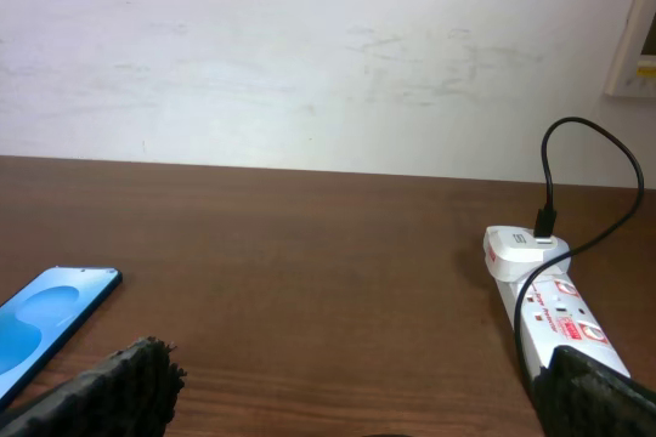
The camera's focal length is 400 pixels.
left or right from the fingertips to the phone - left
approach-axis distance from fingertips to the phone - 17 centimetres
